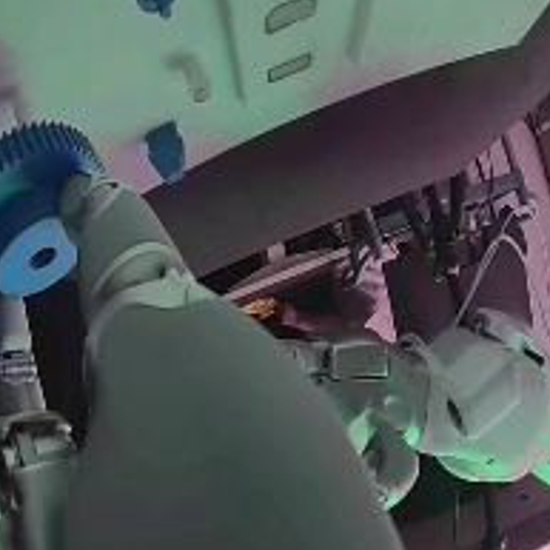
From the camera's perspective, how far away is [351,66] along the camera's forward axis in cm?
23.1

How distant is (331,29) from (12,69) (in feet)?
0.470

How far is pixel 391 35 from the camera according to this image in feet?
0.688

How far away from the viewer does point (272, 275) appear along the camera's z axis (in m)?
1.598

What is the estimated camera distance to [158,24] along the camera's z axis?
0.467 feet

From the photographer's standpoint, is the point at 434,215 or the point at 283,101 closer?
the point at 283,101

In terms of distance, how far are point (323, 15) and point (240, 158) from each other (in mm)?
143

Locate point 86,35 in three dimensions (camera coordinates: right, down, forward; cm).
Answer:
(-6.2, -7.6, 12.7)

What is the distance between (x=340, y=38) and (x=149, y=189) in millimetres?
154

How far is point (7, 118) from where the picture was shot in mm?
133

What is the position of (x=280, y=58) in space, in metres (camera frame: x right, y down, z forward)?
(0.008, -0.084, 0.189)

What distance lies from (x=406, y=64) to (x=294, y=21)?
11.6 cm

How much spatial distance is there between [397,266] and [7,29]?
1.466 m

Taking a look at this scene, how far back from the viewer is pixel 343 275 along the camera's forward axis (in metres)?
1.678

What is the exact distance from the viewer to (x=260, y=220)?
1.628 ft

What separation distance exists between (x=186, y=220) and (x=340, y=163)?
16.6cm

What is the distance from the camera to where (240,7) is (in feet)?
0.476

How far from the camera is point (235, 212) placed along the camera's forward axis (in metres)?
0.426

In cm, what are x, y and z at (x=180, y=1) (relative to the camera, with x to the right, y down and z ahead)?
(-2.8, -8.6, 13.8)
